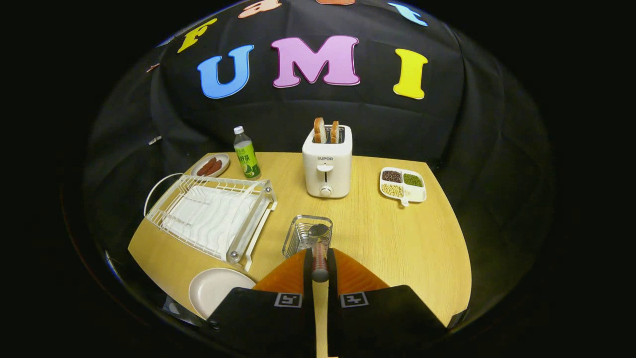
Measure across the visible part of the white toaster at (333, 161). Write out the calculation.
True size ~ 11.3 cm
Edges: (303, 161), (351, 161)
Size in pixels = 351 - 303 = 48 px
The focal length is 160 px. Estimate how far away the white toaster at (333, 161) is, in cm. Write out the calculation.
Depth = focal length * true size / size in pixels = 160 * 11.3 / 48 = 37.7 cm
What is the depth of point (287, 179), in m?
0.524
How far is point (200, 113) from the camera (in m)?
0.589
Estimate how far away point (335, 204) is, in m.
0.428
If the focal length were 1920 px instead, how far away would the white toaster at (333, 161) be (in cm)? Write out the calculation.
Depth = focal length * true size / size in pixels = 1920 * 11.3 / 48 = 452.0 cm
